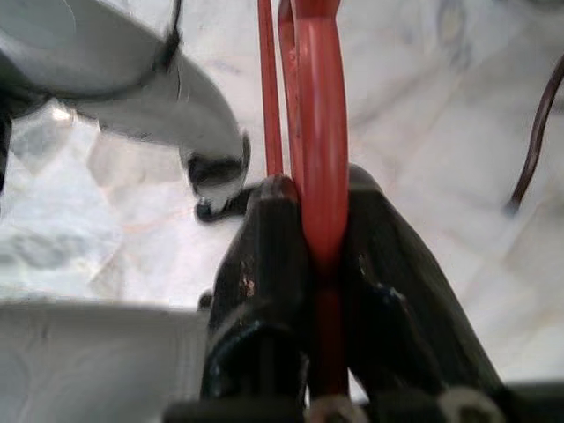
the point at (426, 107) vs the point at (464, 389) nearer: The point at (464, 389)
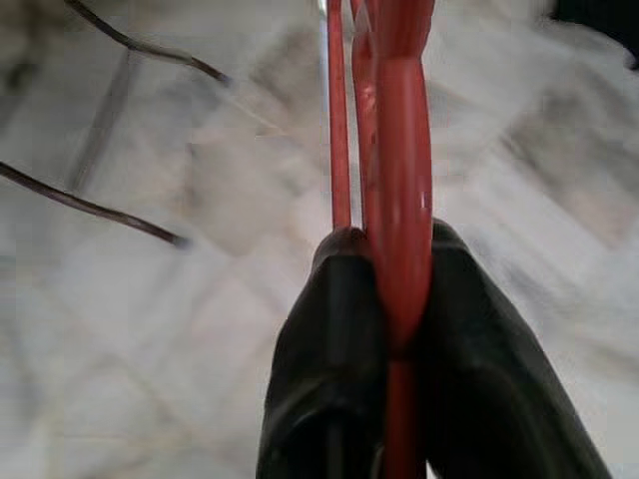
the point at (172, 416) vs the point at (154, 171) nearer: The point at (172, 416)
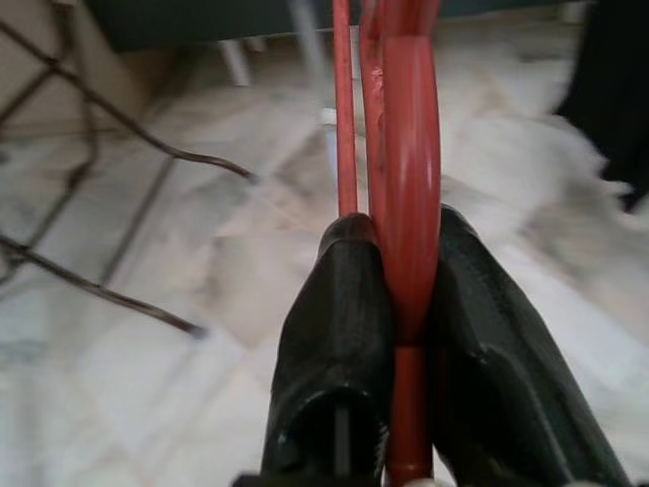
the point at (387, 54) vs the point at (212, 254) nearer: The point at (387, 54)
